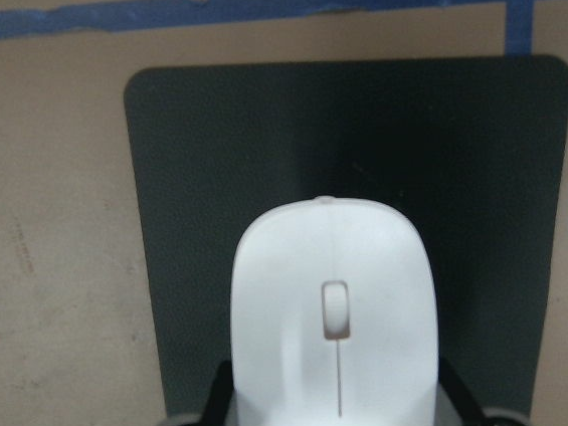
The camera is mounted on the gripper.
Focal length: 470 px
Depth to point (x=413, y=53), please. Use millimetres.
156mm

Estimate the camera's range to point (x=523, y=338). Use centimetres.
18.8cm

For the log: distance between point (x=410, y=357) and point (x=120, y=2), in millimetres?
141mm

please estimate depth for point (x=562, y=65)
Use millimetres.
157mm

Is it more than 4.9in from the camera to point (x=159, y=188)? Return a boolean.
true

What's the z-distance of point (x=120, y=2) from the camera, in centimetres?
15.1cm

